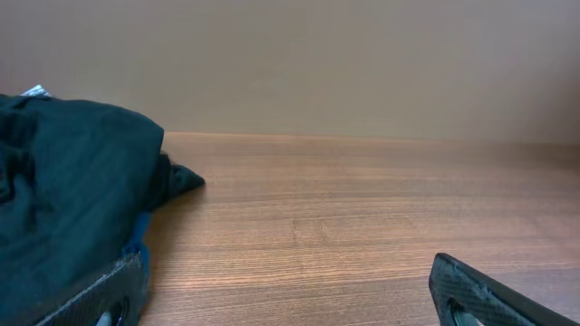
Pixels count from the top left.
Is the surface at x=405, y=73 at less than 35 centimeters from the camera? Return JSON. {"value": false}
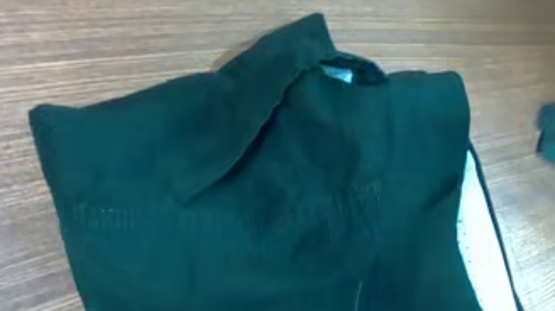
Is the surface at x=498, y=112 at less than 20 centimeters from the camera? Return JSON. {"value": false}
